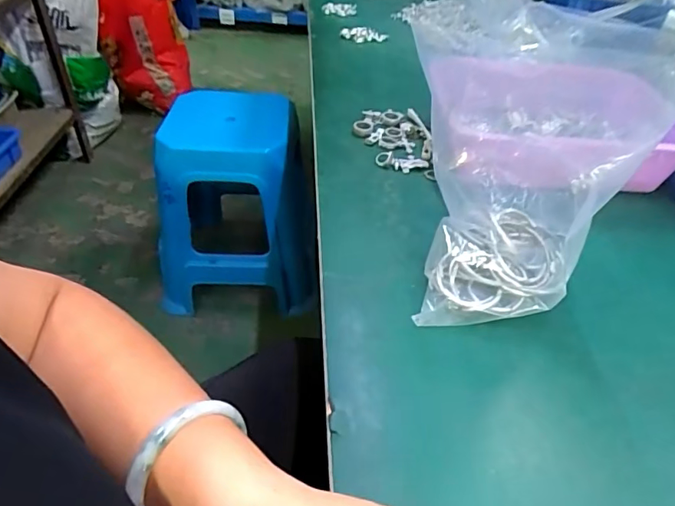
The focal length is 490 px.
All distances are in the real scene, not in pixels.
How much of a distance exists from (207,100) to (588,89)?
2.955 ft

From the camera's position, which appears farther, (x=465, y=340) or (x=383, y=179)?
(x=383, y=179)

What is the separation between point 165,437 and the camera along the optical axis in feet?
0.801

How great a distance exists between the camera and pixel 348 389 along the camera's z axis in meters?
0.360

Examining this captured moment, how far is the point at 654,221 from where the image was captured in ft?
1.735

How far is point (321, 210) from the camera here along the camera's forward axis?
0.508 metres

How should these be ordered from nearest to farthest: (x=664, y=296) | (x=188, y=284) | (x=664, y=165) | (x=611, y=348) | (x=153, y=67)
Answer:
(x=611, y=348), (x=664, y=296), (x=664, y=165), (x=188, y=284), (x=153, y=67)

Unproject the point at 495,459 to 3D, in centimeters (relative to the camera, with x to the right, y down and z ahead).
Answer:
(10.7, 13.9, 32.1)

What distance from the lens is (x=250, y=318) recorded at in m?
1.433

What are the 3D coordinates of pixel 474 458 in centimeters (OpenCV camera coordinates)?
(9.2, 13.8, 32.2)

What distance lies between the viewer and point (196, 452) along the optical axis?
0.237 metres

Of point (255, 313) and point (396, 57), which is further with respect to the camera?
point (255, 313)

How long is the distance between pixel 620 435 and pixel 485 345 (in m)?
0.114

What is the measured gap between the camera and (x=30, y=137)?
1.690m

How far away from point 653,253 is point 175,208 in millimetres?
978

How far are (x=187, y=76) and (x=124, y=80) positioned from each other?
29.1cm

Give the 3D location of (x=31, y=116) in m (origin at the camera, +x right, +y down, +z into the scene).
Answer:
(-0.972, -0.438, 1.681)

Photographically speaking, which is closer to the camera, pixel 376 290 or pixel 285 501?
pixel 285 501

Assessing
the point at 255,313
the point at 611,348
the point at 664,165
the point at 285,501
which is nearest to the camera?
the point at 285,501

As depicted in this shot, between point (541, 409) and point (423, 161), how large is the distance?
335 millimetres

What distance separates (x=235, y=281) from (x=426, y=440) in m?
0.990

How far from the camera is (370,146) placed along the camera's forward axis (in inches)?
24.09

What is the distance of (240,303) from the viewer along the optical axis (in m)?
1.427
